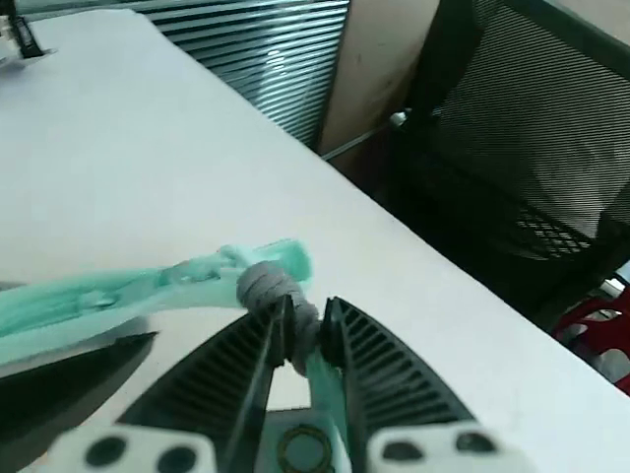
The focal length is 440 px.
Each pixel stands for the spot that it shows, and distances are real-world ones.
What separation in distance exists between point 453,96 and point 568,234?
0.940ft

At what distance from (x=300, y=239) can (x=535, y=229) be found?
0.42m

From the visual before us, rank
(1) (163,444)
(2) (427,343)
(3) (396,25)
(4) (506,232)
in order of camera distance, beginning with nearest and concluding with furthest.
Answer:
(1) (163,444), (2) (427,343), (4) (506,232), (3) (396,25)

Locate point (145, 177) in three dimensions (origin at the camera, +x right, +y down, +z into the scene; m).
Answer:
(-0.186, -0.061, 0.461)

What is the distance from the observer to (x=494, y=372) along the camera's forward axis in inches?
16.62

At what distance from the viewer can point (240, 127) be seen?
55.1cm

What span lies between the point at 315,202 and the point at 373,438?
43.3cm

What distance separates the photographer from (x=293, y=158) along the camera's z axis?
0.54m

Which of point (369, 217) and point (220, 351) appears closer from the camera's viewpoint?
point (220, 351)

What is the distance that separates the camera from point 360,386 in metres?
0.10

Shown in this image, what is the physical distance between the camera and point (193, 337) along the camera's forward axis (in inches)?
14.42

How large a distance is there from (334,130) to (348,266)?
2.422ft

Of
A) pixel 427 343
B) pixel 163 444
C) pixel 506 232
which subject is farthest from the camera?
pixel 506 232

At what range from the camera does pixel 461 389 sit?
1.316 feet

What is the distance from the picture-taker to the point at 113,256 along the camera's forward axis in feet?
1.29

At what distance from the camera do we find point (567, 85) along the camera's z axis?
1.961ft

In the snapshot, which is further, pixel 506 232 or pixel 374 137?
pixel 374 137

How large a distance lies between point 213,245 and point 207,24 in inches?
21.13

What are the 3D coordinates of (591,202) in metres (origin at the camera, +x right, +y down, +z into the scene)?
(0.391, -0.050, 0.656)

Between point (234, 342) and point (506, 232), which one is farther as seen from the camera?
point (506, 232)

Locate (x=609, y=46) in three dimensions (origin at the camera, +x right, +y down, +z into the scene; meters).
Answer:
(0.305, -0.204, 0.476)

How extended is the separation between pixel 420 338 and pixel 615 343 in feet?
2.91

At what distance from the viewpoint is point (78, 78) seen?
1.723 ft
